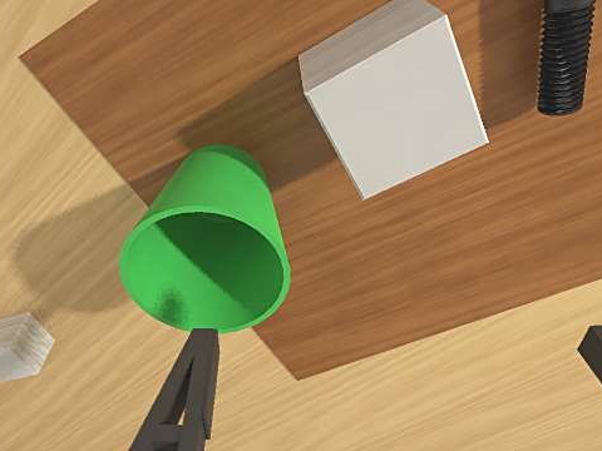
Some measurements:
The actual distance between the bolt at (565, 55) and the cup at (208, 248) is close to 20.2 cm.
From the camera, point (454, 434) is more distant than the cup at (208, 248) by 18.1 cm.
Depth comparison of the block at (393, 95) and the bolt at (565, 55): the farther is the bolt.
From where the picture was taken, the cube at (13, 347) is about 30.1 cm away.
Measured from the camera, the farther of point (304, 193) and point (258, 401) is point (258, 401).
Out of point (159, 243) and point (389, 410), closest to the camera is point (159, 243).
The camera sees point (43, 0) at a depth of 20.8 cm.
The camera's distance to point (452, 279) comes out to 32.3 cm.
